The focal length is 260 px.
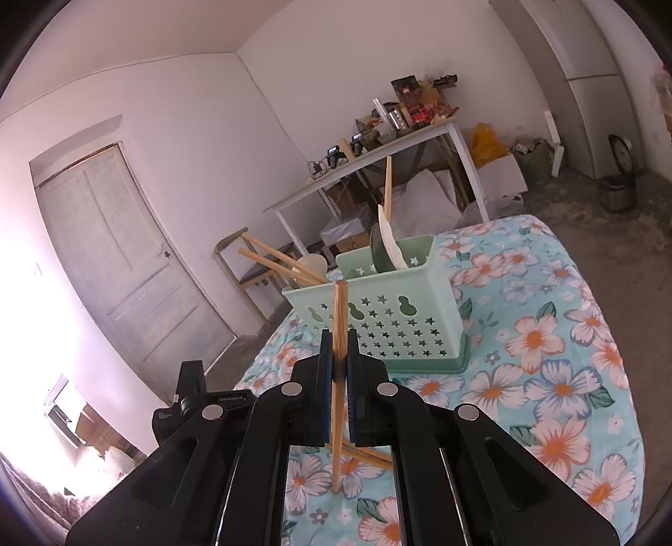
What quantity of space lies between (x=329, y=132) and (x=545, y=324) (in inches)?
99.90

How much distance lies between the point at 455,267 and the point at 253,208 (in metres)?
1.989

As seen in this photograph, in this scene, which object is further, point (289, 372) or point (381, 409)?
point (289, 372)

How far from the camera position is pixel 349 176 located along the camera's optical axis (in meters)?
2.053

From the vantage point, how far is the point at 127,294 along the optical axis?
50.81 inches

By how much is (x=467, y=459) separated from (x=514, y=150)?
211.3cm

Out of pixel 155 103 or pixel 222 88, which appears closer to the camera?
pixel 155 103

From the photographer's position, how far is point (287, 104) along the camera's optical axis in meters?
2.240

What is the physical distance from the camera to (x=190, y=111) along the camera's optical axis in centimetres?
161.2

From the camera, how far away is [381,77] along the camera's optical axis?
5.655ft

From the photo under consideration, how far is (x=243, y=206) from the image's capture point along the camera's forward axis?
1966 mm

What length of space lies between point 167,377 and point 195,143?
5.934 ft

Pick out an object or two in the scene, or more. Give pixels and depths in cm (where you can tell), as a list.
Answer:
- fridge (597,84)
- cluttered white table (380,151)
- wooden chair (259,271)
- bare floor (630,235)
- door (126,261): 131.2 cm
- caddy (403,324): 23.9 cm

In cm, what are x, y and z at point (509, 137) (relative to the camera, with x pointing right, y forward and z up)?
(134.2, 154.2, 112.1)

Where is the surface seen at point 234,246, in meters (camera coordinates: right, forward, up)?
(-0.808, 1.790, 0.221)

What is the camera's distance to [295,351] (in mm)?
397

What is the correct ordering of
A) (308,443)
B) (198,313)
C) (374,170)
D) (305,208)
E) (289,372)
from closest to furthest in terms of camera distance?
(308,443) < (289,372) < (198,313) < (374,170) < (305,208)

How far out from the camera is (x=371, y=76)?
1.748m
